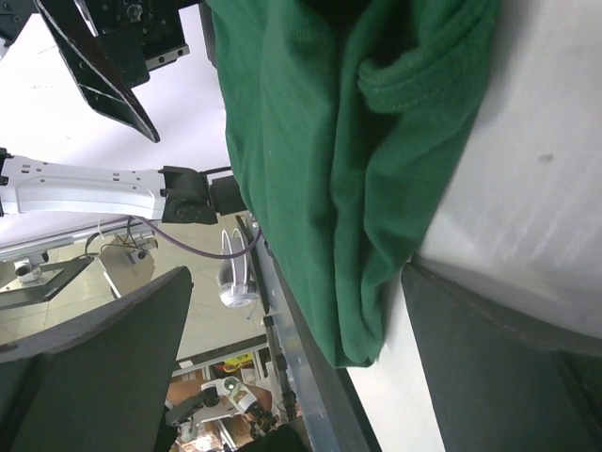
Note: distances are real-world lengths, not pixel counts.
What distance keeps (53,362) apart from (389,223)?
101mm

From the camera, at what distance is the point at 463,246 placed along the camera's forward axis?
112 mm

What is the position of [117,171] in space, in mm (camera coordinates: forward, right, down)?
(529, -269, -86)

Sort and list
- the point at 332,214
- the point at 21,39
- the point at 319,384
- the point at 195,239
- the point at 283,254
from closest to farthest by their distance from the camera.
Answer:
the point at 332,214 < the point at 283,254 < the point at 319,384 < the point at 21,39 < the point at 195,239

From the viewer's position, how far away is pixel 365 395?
27.3 centimetres

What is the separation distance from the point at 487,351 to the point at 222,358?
2822 millimetres

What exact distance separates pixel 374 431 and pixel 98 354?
247mm

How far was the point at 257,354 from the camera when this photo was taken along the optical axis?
2.725 m

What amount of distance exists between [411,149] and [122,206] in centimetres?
52.4

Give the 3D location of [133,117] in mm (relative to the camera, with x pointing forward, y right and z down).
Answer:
(298, -138, -93)

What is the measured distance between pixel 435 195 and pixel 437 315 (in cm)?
3.6

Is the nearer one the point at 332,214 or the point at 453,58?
the point at 453,58

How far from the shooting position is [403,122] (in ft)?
0.315

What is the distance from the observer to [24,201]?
0.468 meters

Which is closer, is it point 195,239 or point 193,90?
point 193,90

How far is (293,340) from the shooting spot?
2.041 ft

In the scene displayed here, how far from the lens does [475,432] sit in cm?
9.3

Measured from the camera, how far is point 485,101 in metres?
0.088

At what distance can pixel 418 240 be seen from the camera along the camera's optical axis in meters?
0.130

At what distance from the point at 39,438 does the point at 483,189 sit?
112 millimetres

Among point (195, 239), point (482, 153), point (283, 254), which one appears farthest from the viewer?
point (195, 239)

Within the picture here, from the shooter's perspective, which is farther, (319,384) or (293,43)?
(319,384)

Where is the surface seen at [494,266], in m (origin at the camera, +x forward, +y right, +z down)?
(0.101, 0.053, 0.010)
